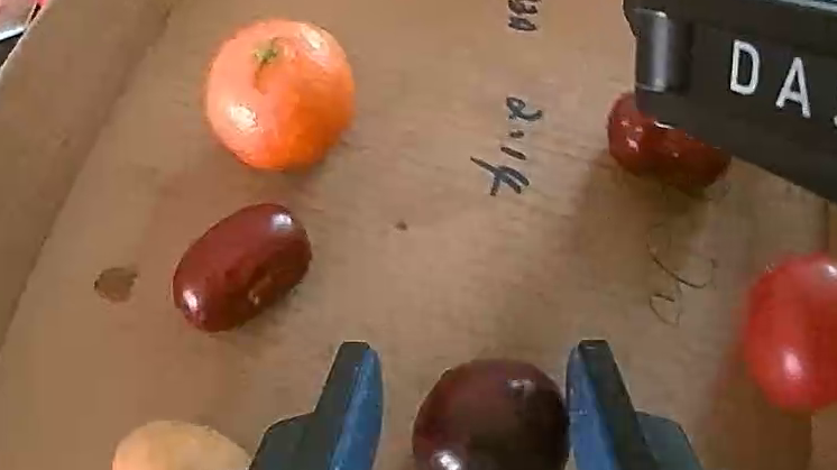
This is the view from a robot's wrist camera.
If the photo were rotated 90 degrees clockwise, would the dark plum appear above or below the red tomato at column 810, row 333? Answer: above
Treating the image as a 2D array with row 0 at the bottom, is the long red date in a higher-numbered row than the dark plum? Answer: yes
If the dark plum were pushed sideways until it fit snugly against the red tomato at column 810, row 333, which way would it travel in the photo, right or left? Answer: right
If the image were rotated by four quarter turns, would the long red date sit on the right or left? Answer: left
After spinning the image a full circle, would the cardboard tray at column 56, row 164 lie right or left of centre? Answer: left
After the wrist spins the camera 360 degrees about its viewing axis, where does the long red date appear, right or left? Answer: left
